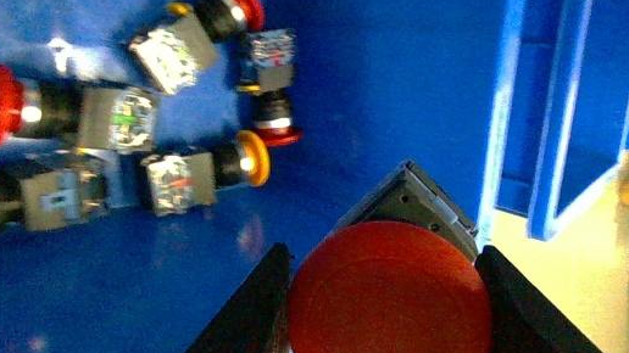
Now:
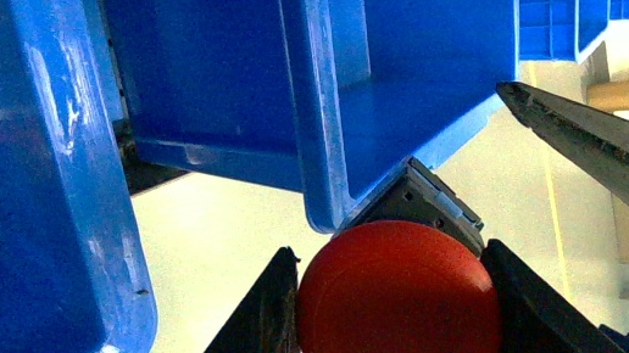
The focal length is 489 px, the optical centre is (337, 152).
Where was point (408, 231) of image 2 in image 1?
on the gripper
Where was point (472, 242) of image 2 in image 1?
on the gripper
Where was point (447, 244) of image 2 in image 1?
on the gripper
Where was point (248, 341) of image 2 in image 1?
on the gripper
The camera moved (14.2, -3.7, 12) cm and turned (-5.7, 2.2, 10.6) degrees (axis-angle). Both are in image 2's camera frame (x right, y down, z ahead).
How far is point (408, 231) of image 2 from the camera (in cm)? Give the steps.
In image 1: it moves with the camera, so can't triangulate
Depth by eye ≈ 8.4 cm
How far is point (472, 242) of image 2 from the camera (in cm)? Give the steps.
In image 1: it moves with the camera, so can't triangulate
Depth by eye ≈ 10.3 cm
